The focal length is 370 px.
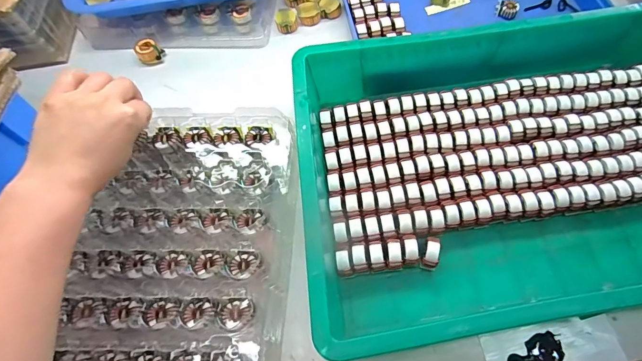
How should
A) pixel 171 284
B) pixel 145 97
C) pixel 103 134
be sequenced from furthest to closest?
1. pixel 145 97
2. pixel 171 284
3. pixel 103 134

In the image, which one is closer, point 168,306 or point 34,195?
point 34,195

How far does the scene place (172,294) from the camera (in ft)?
1.122

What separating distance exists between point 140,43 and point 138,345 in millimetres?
361

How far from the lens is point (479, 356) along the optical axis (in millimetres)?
310

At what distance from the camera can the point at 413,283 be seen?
342 millimetres

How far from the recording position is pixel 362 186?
36.3 centimetres

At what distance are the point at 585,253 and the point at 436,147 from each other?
171mm

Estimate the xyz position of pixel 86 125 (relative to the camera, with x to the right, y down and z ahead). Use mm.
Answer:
(-178, -43, 310)

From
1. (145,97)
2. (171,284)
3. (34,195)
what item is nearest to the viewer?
(34,195)

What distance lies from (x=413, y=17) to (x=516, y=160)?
9.98 inches

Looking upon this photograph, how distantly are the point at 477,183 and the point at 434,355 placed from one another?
15.8cm

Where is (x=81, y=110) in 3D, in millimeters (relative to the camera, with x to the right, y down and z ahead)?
(-187, -57, 318)

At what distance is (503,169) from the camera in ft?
1.148

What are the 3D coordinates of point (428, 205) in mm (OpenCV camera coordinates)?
(103, 24, 346)

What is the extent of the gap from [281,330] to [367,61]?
0.276 metres

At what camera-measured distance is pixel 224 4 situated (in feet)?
1.653

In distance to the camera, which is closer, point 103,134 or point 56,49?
point 103,134

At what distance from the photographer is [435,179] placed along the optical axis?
355 mm

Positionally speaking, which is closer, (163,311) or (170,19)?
(163,311)

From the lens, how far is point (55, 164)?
29.9 cm

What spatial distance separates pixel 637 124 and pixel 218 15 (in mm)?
508

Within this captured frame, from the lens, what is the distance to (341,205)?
35.5cm
